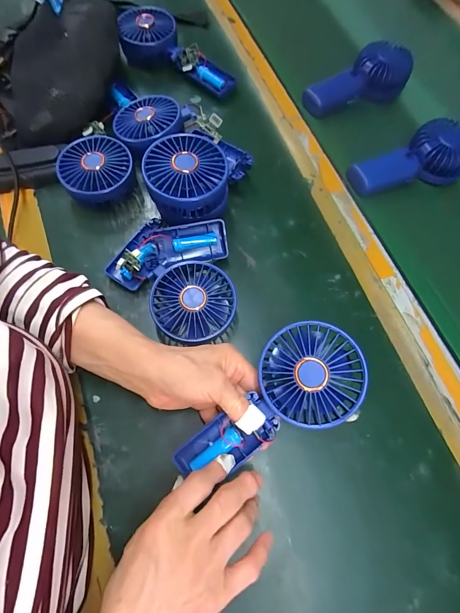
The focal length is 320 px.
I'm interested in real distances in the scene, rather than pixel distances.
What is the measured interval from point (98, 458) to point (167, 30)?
0.59 m

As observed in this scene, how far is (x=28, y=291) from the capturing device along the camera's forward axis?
27.7cm

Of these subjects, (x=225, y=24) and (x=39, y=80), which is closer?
(x=39, y=80)

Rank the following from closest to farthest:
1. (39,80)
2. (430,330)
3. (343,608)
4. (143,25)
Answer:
1. (343,608)
2. (430,330)
3. (39,80)
4. (143,25)

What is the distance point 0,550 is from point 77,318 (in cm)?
15.7

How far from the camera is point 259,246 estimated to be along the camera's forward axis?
1.296 ft

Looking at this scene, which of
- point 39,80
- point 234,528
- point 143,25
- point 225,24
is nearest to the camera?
point 234,528

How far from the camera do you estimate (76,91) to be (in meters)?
0.41

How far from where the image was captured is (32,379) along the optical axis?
209 millimetres

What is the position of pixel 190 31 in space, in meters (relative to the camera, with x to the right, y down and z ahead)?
(-0.067, -0.475, 0.545)

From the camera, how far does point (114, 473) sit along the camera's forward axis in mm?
303

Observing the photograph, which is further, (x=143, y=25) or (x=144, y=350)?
(x=143, y=25)

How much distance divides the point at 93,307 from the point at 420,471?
1.155 feet

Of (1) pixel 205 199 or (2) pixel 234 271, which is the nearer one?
(1) pixel 205 199

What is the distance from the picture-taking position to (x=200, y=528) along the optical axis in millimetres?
224

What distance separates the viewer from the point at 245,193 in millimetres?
431

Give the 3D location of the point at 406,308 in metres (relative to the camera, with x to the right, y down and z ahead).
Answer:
(0.207, 0.002, 0.371)

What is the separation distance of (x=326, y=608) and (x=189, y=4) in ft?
2.79

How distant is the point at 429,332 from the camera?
0.36 metres

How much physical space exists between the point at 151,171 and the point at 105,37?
27.6cm

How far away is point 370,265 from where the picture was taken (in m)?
0.38

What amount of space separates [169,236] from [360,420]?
0.28 meters

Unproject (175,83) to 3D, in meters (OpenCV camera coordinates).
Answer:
(-0.085, -0.349, 0.492)
